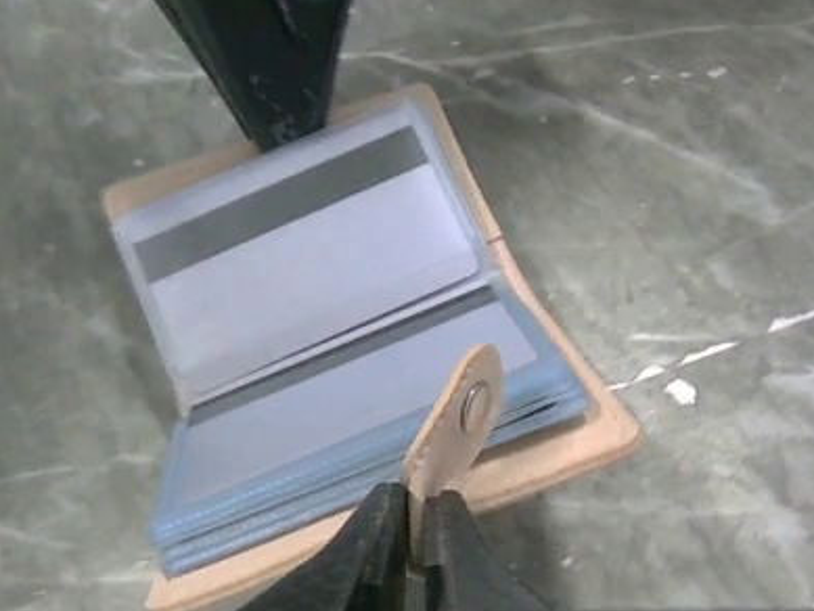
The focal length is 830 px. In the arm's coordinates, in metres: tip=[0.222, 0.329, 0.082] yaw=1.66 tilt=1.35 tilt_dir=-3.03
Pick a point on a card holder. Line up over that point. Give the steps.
Card holder: at (582, 442)
Going straight down, the gripper lands at: (433, 502)
Offset right in the image ≈ 0.030 m
Offset up in the image ≈ 0.018 m
Image right, in the arm's axes = (cos(yaw), sin(yaw)) = (cos(1.66), sin(1.66)) = (-0.089, 0.996)
Image up, in the arm's axes = (-sin(yaw), cos(yaw)) = (-0.996, -0.089)
Move = offset right × image right + offset up × image up = 0.030 × (-0.089, 0.996) + 0.018 × (-0.996, -0.089) = (-0.021, 0.028) m
New position = tip + move = (0.222, 0.329) + (-0.021, 0.028) = (0.201, 0.357) m
Distance to move = √((-0.021)² + 0.028²) = 0.035 m
Lined up before the move (within 0.02 m)? 0.035 ≥ 0.02, so no
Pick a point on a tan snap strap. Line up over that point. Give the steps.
Tan snap strap: at (463, 421)
Going straight down, the gripper lands at: (433, 502)
Offset right in the image ≈ 0.006 m
Offset up in the image ≈ 0.014 m
Image right, in the arm's axes = (cos(yaw), sin(yaw)) = (cos(1.66), sin(1.66)) = (-0.089, 0.996)
Image up, in the arm's axes = (-sin(yaw), cos(yaw)) = (-0.996, -0.089)
Move = offset right × image right + offset up × image up = 0.006 × (-0.089, 0.996) + 0.014 × (-0.996, -0.089) = (-0.014, 0.005) m
New position = tip + move = (0.222, 0.329) + (-0.014, 0.005) = (0.208, 0.334) m
Distance to move = √((-0.014)² + 0.005²) = 0.015 m
Lined up before the move (within 0.02 m)? 0.015 < 0.02, so yes
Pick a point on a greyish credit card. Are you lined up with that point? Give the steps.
Greyish credit card: at (304, 254)
Going straight down, the gripper lands at: (433, 502)
Offset right in the image ≈ -0.041 m
Offset up in the image ≈ 0.088 m
Image right, in the arm's axes = (cos(yaw), sin(yaw)) = (cos(1.66), sin(1.66)) = (-0.089, 0.996)
Image up, in the arm's axes = (-sin(yaw), cos(yaw)) = (-0.996, -0.089)
Move = offset right × image right + offset up × image up = -0.041 × (-0.089, 0.996) + 0.088 × (-0.996, -0.089) = (-0.084, -0.049) m
New position = tip + move = (0.222, 0.329) + (-0.084, -0.049) = (0.138, 0.280) m
Distance to move = √((-0.084)² + (-0.049)²) = 0.097 m
Lined up (within 0.02 m)? 0.097 ≥ 0.02, so no
